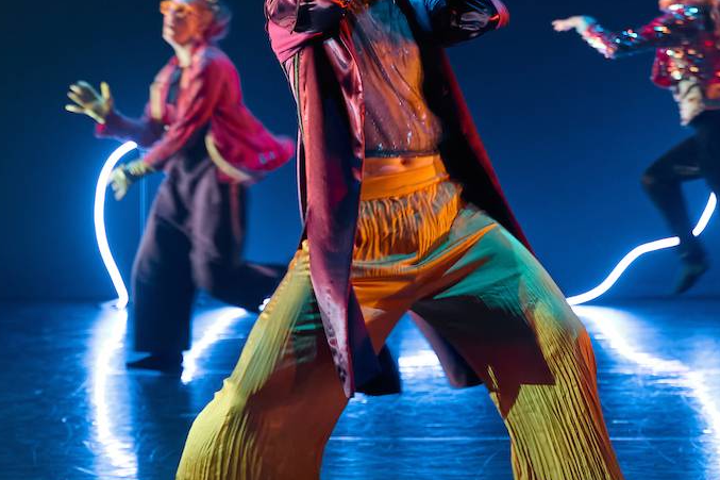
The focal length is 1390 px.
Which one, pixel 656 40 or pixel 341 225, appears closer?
pixel 341 225

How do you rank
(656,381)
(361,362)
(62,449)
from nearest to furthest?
1. (361,362)
2. (62,449)
3. (656,381)

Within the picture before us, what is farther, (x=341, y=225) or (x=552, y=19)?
(x=552, y=19)

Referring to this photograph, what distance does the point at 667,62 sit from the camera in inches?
246

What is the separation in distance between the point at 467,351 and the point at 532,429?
0.24 m

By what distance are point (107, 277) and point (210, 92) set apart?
3450 mm

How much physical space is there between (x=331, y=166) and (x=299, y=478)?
2.40 feet

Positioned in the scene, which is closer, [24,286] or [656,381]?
[656,381]

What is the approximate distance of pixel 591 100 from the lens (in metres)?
8.62

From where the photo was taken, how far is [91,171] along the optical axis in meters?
9.21

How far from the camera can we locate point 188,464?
322cm

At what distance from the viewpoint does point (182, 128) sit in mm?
6092

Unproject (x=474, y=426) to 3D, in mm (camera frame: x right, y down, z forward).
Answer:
(403, 651, 4895)

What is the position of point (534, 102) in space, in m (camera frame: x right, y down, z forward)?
(1.10, -0.86, 8.68)

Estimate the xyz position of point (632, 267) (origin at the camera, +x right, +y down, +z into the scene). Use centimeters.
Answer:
(172, 18, 874)

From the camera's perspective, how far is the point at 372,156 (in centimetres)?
320

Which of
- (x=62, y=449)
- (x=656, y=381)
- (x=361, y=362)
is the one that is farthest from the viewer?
(x=656, y=381)

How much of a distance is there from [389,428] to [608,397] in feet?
3.18

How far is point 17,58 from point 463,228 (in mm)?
6503

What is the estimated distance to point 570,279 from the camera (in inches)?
346

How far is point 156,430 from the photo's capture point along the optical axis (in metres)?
4.88

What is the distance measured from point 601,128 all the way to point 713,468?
15.5ft

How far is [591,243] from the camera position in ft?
28.6
